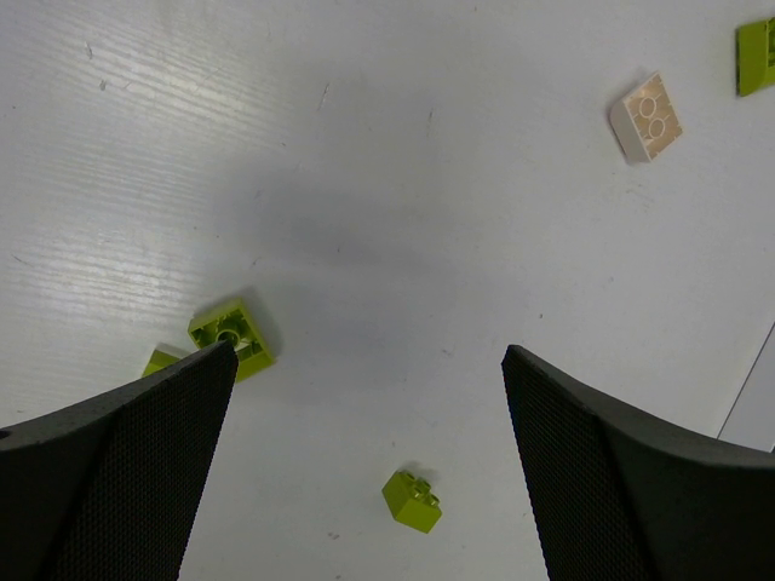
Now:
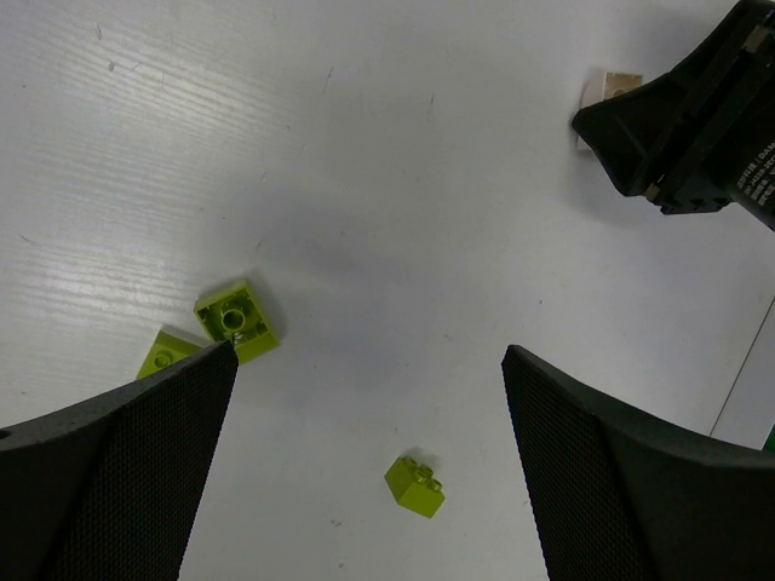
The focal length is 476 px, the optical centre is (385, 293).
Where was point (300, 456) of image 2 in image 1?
[297, 471]
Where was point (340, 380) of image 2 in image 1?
[337, 396]
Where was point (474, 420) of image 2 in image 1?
[472, 434]
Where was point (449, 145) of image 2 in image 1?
[448, 160]
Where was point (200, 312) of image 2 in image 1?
[194, 333]
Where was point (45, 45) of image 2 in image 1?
[35, 65]
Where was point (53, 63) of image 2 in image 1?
[44, 83]
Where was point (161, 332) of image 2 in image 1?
[156, 350]
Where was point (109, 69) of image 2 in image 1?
[100, 88]
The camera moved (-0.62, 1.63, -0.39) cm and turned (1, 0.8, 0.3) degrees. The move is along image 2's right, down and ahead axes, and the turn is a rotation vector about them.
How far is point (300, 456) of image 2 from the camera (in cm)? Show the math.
Same point in image 1: (297, 471)
Lens distortion: small
With the camera's turn undone = (297, 471) rotated by (-1, -0.8, -0.3) degrees = (290, 482)
Parallax in y = 482 − 456 = 26 px
Pixels from centre = 482 − 293 = 189 px
Depth = (focal length × move down − pixels from centre × move ahead) / parallax = (476 × 1.63 − 189 × (-0.39)) / 26 = (775.88 − (-73.71)) / 26 = 849.59 / 26 = 32.7 cm
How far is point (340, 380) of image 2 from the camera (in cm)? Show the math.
Same point in image 1: (337, 396)
Lens distortion: small
With the camera's turn undone = (337, 396) rotated by (-1, -0.8, -0.3) degrees = (331, 405)
Parallax in y = 405 − 380 = 25 px
Pixels from centre = 405 − 293 = 112 px
Depth = (focal length × move down − pixels from centre × move ahead) / parallax = (476 × 1.63 − 112 × (-0.39)) / 25 = (775.88 − (-43.68)) / 25 = 819.56 / 25 = 32.8 cm
